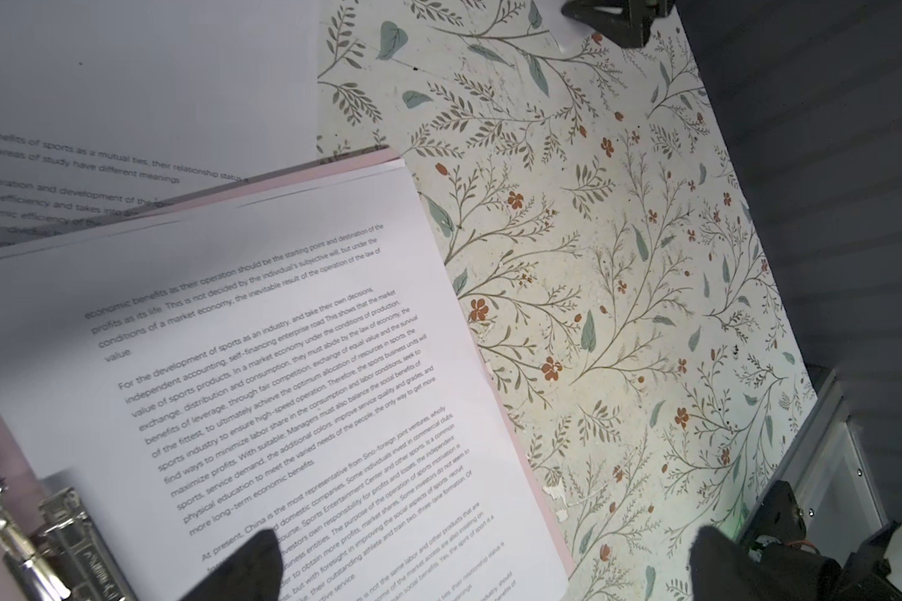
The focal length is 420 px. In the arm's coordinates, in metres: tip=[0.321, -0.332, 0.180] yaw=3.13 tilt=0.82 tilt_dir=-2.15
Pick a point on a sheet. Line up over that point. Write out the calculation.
Sheet: pixel (297, 408)
Going straight down, the gripper lands at: (334, 467)
Error right in the picture ≈ -0.021 m
Error up in the picture ≈ 0.031 m
Picture right, in the arm's axes = (cos(yaw), sin(yaw)) = (cos(3.13), sin(3.13)) = (-1.000, 0.012)
Picture up, in the arm's axes = (-sin(yaw), cos(yaw)) = (-0.012, -1.000)
Move = error right · picture right + error up · picture up = -0.021 · (-1.000, 0.012) + 0.031 · (-0.012, -1.000) = (0.021, -0.031) m
Goal = tip + move = (0.321, -0.332) + (0.021, -0.031) = (0.342, -0.363) m
Length of the move = √(0.021² + (-0.031)²) = 0.037 m
Already lined up (within 0.02 m)? 0.037 ≥ 0.02, so no
